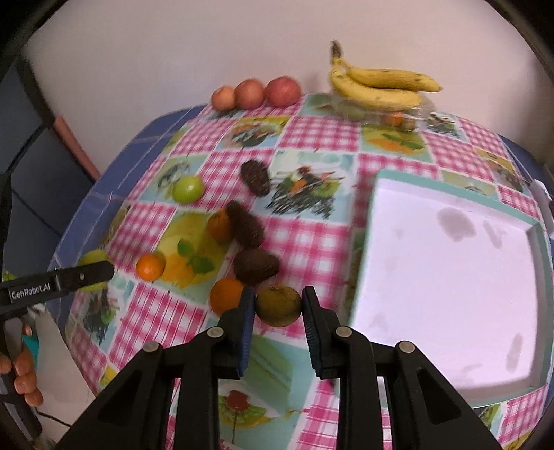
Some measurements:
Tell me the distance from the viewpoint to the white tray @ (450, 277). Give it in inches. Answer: 6.2 in
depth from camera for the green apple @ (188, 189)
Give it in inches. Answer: 10.3 in
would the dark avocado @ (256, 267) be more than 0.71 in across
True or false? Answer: true
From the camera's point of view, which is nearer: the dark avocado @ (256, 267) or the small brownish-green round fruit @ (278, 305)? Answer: the small brownish-green round fruit
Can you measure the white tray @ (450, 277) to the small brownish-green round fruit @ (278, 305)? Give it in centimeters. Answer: 18.0 cm
